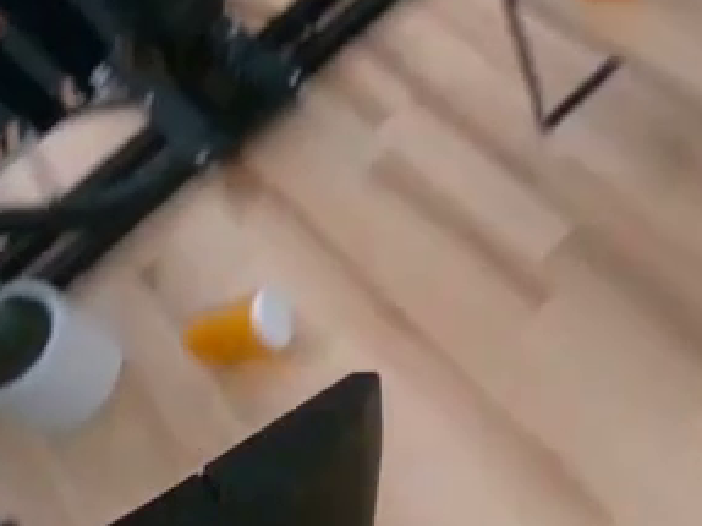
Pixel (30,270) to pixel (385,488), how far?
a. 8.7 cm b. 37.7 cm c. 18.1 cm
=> b. 37.7 cm
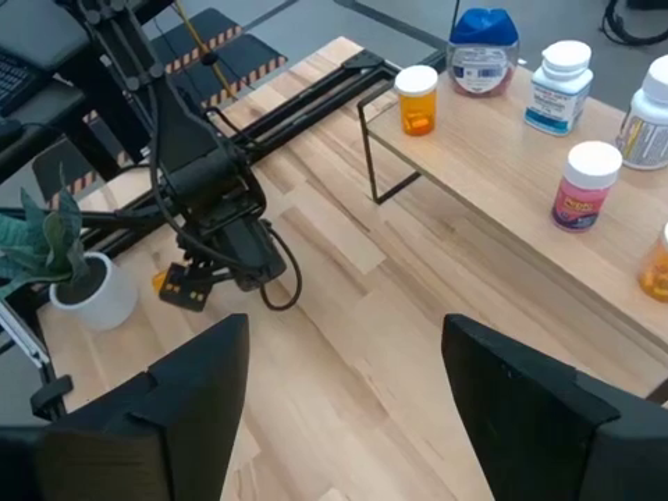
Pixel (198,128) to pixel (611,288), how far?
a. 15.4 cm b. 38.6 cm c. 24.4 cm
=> b. 38.6 cm
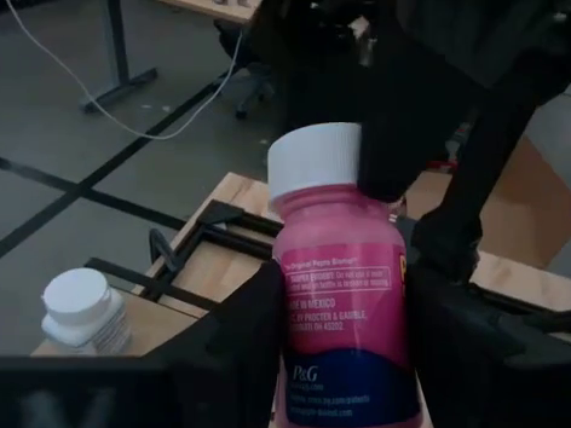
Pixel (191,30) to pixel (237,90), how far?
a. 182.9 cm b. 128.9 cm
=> b. 128.9 cm
